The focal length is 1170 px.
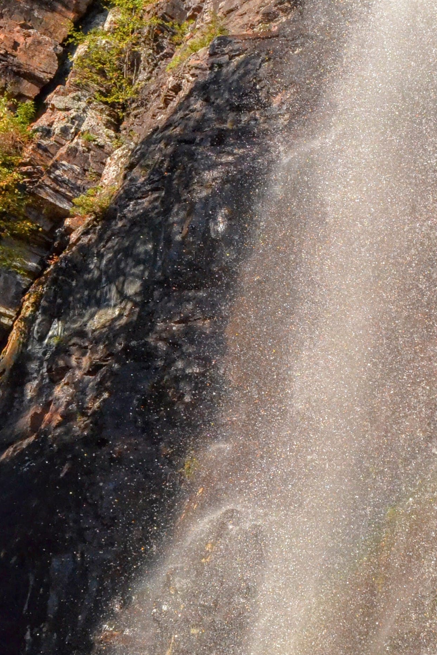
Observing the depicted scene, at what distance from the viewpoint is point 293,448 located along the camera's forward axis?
11411 millimetres

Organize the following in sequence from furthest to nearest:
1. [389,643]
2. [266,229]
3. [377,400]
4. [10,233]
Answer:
[10,233] → [266,229] → [377,400] → [389,643]

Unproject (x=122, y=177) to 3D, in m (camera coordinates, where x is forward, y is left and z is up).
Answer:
(15.83, 1.27, 2.02)

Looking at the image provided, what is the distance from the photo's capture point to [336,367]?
1179 centimetres

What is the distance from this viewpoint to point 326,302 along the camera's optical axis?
12389mm

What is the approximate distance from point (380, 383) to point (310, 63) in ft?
17.0

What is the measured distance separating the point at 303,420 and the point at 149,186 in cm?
438

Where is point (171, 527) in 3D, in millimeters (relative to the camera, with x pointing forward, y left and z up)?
(11531, 447, -1957)

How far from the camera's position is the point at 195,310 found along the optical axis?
1307cm

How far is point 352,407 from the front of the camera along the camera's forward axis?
11313mm

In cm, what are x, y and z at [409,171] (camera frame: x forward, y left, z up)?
(1288, -214, 175)

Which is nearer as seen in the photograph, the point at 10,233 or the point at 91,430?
the point at 91,430

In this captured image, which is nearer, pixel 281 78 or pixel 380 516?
pixel 380 516

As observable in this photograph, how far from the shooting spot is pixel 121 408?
12678 mm

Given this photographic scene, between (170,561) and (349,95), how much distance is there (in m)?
6.21

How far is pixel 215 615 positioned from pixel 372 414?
7.79ft

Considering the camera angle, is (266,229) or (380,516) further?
(266,229)

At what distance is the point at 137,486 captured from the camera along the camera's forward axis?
39.3 ft

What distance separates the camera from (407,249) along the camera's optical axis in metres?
12.2

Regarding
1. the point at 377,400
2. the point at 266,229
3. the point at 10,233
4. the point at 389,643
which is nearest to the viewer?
the point at 389,643

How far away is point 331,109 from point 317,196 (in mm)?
1388

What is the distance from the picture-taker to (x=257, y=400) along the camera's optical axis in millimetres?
12079

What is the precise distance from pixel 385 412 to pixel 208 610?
2.45 meters
